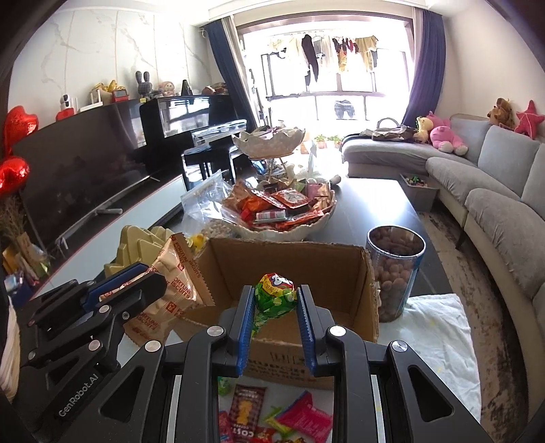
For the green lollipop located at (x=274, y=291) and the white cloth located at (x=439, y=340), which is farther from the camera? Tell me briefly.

The white cloth, by depth.

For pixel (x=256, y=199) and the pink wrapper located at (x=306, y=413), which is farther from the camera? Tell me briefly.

Pixel (x=256, y=199), by depth.

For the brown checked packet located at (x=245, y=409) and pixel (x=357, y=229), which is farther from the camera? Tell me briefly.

Pixel (x=357, y=229), by depth.

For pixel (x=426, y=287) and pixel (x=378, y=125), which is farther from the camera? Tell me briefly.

Pixel (x=378, y=125), by depth.

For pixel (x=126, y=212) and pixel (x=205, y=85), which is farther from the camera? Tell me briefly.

Pixel (x=205, y=85), by depth.

